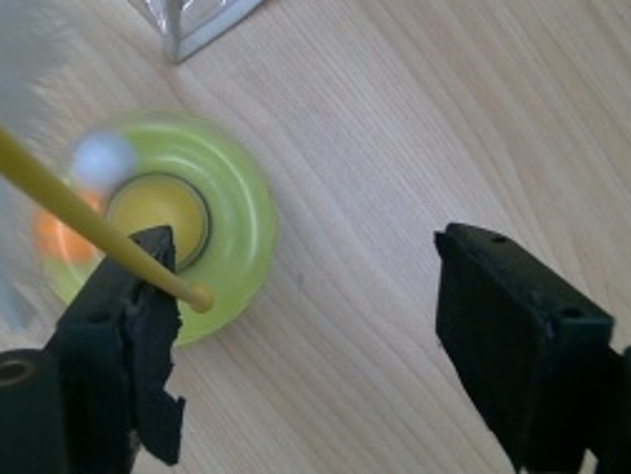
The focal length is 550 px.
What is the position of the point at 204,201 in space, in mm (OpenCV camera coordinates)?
(-40, -12, 190)

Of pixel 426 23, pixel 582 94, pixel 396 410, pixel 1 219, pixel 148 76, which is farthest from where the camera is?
pixel 582 94

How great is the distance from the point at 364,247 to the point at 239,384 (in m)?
0.088

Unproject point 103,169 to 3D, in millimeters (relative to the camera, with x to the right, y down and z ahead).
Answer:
(-73, -23, 182)

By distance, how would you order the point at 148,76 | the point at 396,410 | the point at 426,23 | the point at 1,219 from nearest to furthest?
the point at 1,219 < the point at 148,76 < the point at 396,410 < the point at 426,23

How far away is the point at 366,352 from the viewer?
0.264 metres

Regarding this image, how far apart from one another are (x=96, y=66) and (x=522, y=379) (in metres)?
0.226

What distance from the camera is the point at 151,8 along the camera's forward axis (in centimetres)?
24.5

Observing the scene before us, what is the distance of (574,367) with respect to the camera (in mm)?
73

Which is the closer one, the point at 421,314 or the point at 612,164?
the point at 421,314

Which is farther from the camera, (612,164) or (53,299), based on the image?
(612,164)

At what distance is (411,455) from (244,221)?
5.89 inches

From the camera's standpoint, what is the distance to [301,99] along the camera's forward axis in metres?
0.265

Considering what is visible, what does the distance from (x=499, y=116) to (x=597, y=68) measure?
72mm

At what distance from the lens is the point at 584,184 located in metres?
0.309

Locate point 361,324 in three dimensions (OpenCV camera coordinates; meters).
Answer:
(0.021, 0.042, 0.265)

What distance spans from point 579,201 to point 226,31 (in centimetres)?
20.8

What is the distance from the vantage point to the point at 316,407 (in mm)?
255

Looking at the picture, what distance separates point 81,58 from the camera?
23.6cm

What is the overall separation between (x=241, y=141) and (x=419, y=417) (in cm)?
15.7

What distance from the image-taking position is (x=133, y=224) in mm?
181

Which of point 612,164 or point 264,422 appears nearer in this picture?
point 264,422

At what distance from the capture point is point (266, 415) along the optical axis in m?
0.248
